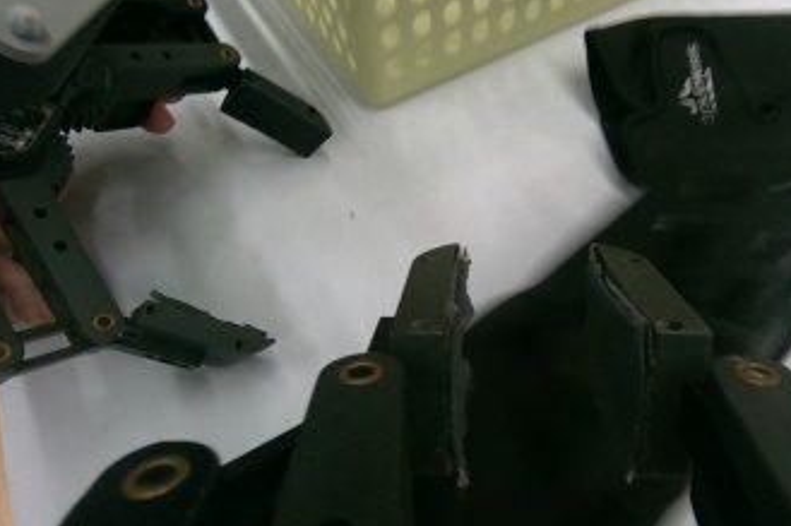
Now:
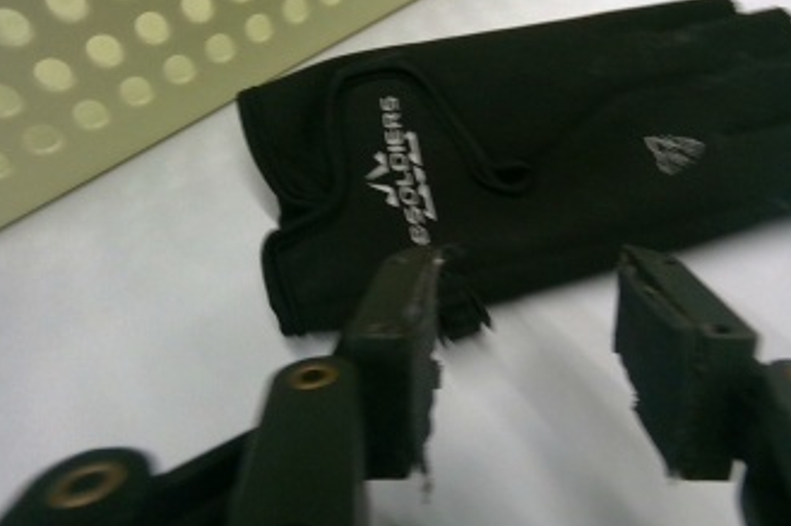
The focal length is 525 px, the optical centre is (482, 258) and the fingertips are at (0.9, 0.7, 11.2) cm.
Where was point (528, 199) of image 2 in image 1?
[774, 125]
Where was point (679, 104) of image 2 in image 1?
out of view
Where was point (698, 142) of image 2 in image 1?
out of view
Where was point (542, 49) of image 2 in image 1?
[786, 28]
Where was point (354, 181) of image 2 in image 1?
[669, 96]
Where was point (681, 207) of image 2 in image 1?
out of view
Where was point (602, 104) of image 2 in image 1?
out of view
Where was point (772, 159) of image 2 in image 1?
out of view
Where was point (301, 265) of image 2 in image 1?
[641, 140]
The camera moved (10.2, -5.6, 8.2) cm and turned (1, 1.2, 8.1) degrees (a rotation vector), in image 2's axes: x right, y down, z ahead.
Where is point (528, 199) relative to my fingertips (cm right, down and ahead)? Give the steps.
Match in image 1: (774, 125)
Lens distortion: small
Without the rotation = (774, 125) rotated by (-1, -1.2, -8.1) degrees = (738, 98)
Disparity in x = 738 - 528 = 210 px
Pixels from centre = 738 - 482 = 256 px
Depth = (focal length * move right - pixels from centre * move ahead) / disparity = (525 * 10.2 - 256 * 8.2) / 210 = (5355 - 2099.2) / 210 = 3255.8 / 210 = 15.5 cm
Right of the camera = (x - centre x) * depth / focal length = (528 - 482) * 15.5 / 525 = 1.4 cm
Down from the camera = (y - centre y) * depth / focal length = (199 - 258) * 15.5 / 525 = -1.7 cm
From the fingertips = (right, down, depth) - fingertips = (1.4, -1.7, 15.5) - (0.9, 0.7, 11.2) = (0.5, -2.4, 4.3) cm
Would the fingertips close on that exact spot? no
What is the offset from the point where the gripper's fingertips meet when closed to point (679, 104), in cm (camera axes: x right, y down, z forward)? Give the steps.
Match in image 1: out of view, so can't triangulate
Depth by eye ~ 15.7 cm
Right of the camera = (x - centre x) * depth / focal length = (679 - 482) * 15.7 / 525 = 5.9 cm
Down from the camera = (y - centre y) * depth / focal length = (104 - 258) * 15.7 / 525 = -4.6 cm
From the fingertips = (right, down, depth) - fingertips = (5.9, -4.6, 15.7) - (0.9, 0.7, 11.2) = (5.0, -5.3, 4.5) cm
Would the fingertips close on that exact spot? no
